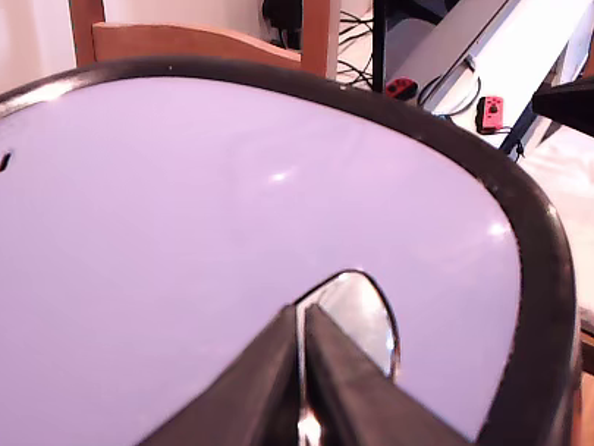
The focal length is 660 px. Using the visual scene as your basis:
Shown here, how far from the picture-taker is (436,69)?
1143 mm

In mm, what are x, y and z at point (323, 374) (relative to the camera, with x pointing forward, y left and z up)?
(104, -4, -23)

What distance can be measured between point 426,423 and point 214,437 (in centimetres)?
2.7

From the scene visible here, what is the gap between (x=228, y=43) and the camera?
629mm

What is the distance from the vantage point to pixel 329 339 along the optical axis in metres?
0.115

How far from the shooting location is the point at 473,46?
1208mm

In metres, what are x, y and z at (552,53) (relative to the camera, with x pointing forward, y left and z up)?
(1.183, -0.454, 0.303)

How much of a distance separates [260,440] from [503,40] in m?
1.266

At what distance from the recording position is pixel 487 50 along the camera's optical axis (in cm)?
120.3

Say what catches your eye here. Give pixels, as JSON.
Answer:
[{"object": "metal button", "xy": [364, 314]}]

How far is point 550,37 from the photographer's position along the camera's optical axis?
4.038ft

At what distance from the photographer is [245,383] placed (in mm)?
100

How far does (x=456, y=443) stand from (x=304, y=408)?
0.044 meters

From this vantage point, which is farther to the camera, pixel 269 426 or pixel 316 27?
pixel 316 27

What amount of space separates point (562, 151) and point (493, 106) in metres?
0.153

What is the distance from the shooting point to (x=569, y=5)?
134.0 cm
